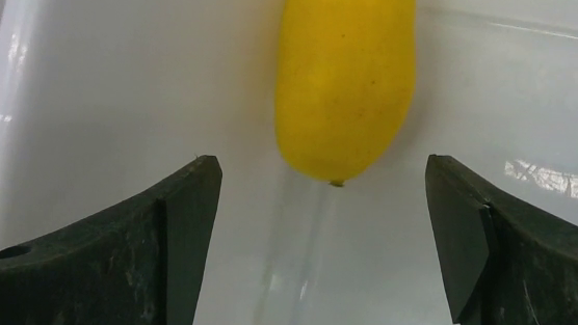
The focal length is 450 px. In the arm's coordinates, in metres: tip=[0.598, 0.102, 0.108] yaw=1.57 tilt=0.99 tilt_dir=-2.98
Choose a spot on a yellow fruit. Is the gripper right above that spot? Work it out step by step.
Yellow fruit: pixel (345, 73)
Going straight down, the gripper lands at: (351, 160)
Error right in the image ≈ 0.001 m
Error up in the image ≈ 0.035 m
Image right, in the arm's axes = (cos(yaw), sin(yaw)) = (cos(1.57), sin(1.57)) = (0.001, 1.000)
Image up, in the arm's axes = (-sin(yaw), cos(yaw)) = (-1.000, 0.001)
Move = error right × image right + error up × image up = 0.001 × (0.001, 1.000) + 0.035 × (-1.000, 0.001) = (-0.035, 0.001) m
Goal = tip + move = (0.598, 0.102) + (-0.035, 0.001) = (0.563, 0.103) m
Distance to move = √((-0.035)² + 0.001²) = 0.035 m
Lined up (within 0.02 m)? 0.035 ≥ 0.02, so no
